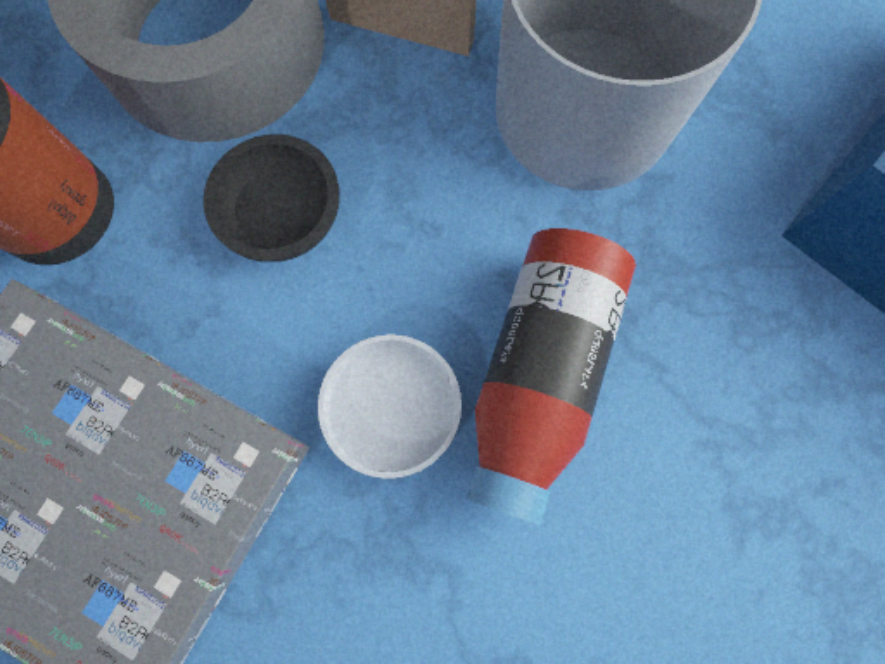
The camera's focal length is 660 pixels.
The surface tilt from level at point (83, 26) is 0 degrees.
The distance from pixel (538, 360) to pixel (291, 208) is 13.8 cm.
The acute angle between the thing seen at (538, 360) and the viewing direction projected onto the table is 21 degrees.
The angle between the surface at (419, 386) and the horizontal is 0 degrees.
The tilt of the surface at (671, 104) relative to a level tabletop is 89 degrees.
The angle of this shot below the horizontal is 77 degrees.
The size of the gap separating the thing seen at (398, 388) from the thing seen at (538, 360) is 0.7 cm.
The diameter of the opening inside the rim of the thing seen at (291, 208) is 5.0 cm.
